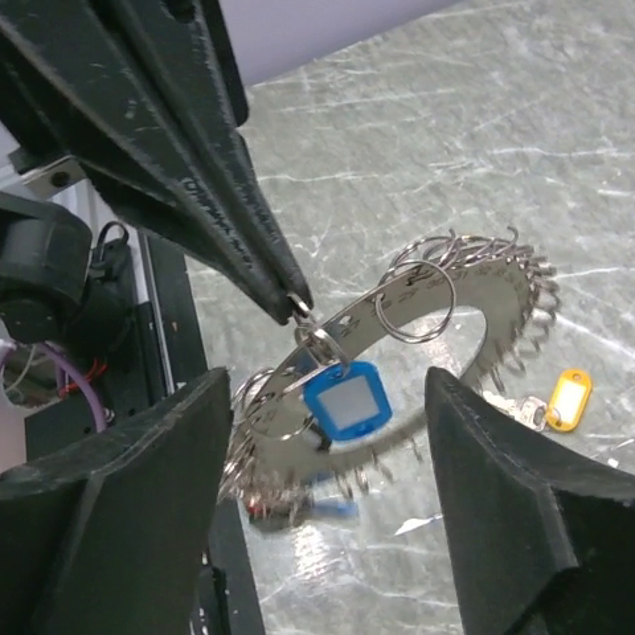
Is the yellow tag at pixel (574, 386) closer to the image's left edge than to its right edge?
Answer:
No.
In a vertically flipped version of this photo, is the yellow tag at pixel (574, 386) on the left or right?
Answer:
Right.
